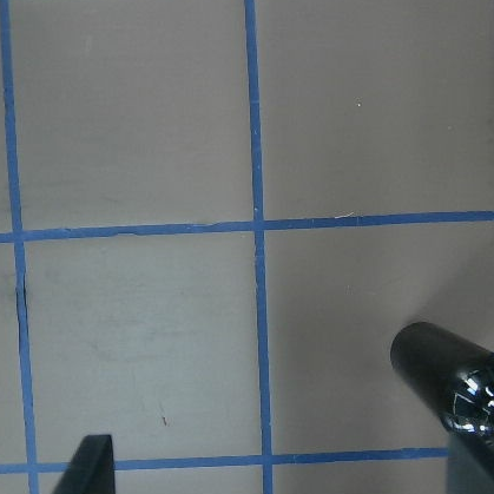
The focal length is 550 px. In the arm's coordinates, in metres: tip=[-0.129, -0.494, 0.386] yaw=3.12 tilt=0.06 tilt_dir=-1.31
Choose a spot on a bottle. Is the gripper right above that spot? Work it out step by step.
Bottle: pixel (481, 394)
Going straight down, the gripper lands at: (254, 289)
Error right in the picture ≈ 0.154 m
Error up in the picture ≈ -0.056 m
Picture right, in the arm's axes = (cos(yaw), sin(yaw)) = (cos(3.12), sin(3.12)) = (-1.000, 0.022)
Picture up, in the arm's axes = (-sin(yaw), cos(yaw)) = (-0.022, -1.000)
Move = error right * picture right + error up * picture up = 0.154 * (-1.000, 0.022) + (-0.056) * (-0.022, -1.000) = (-0.153, 0.059) m
New position = tip + move = (-0.129, -0.494) + (-0.153, 0.059) = (-0.282, -0.435) m
Length of the move = sqrt((-0.153)^2 + 0.059^2) = 0.164 m
Lined up (within 0.02 m)? 0.164 >= 0.02, so no
